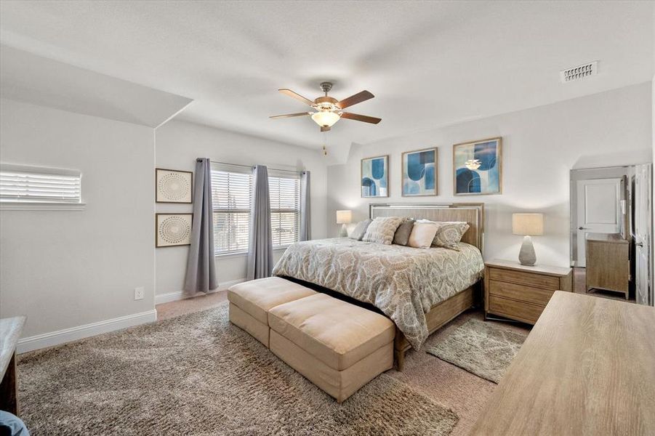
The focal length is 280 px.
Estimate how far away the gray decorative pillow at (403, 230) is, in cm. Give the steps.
Opposite edges: (408, 218), (399, 245)
Real size: about 37.6 cm
Size in pixels = sqrt((408 - 399)^2 + (245 - 218)^2) = 28 px
Depth = focal length * real size / size in pixels = 280 * 37.6 / 28 = 376.0 cm
